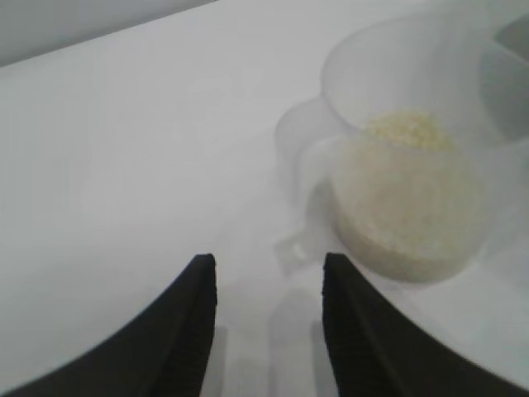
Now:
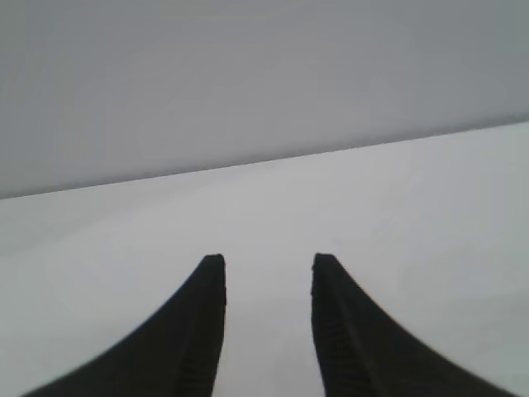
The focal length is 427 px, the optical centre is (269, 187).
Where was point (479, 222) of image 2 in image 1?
[273, 65]
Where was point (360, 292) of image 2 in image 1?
on the gripper
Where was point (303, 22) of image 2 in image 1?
out of view
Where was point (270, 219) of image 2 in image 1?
[53, 107]
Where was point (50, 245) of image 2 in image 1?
out of view
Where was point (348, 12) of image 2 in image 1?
out of view
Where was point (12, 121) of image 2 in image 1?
out of view
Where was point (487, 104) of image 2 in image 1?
out of view
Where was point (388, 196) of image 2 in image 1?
[184, 59]
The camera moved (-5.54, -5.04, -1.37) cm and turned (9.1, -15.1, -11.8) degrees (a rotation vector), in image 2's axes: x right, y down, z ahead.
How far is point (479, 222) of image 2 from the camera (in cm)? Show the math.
Same point in image 1: (273, 65)
Lens distortion: small
Corrected for the turn = (273, 65) rotated by (-9.1, 15.1, 11.8) degrees = (405, 147)
Disparity in y = 147 - 222 = -75 px
Pixels from centre = 147 - 187 = -40 px
Depth = (focal length × move down - pixels from centre × move ahead) / disparity = (427 × (-5.04) - (-40) × (-1.37)) / (-75) = (-2152.08 - 54.8) / (-75) = -2206.88 / (-75) = 29.4 cm
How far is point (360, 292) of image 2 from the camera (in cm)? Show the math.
Same point in image 1: it moves with the camera, so can't triangulate
Depth by eye ≈ 9.8 cm
